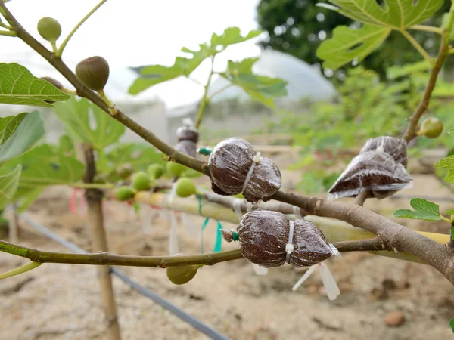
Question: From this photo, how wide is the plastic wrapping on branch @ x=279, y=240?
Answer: Roughly 4.5 cm.

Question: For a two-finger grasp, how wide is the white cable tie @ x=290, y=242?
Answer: Roughly 0.4 cm.

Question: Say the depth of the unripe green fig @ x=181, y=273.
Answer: Roughly 48.8 cm.

